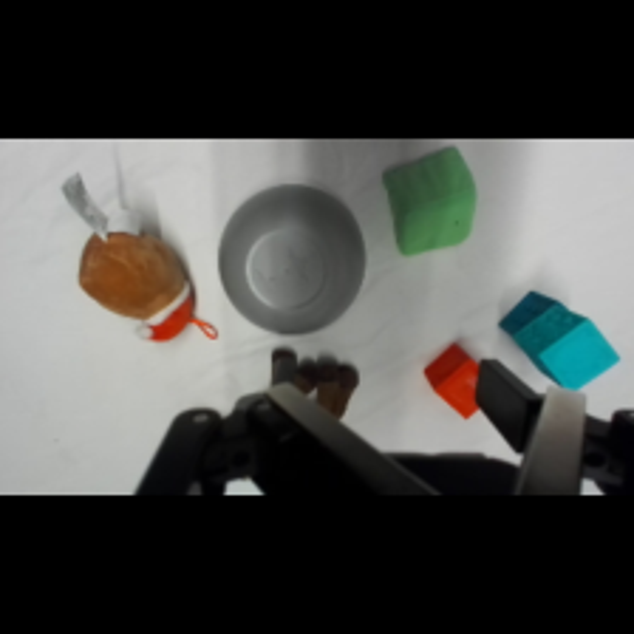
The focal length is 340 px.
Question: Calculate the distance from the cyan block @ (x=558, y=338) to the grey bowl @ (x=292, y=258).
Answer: around 28.8 centimeters

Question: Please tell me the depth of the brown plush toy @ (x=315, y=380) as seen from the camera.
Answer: around 43.7 centimeters

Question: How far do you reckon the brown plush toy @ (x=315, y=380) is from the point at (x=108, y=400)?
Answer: around 28.9 centimeters

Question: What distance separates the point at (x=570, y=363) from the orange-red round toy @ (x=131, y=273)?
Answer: around 46.2 centimeters

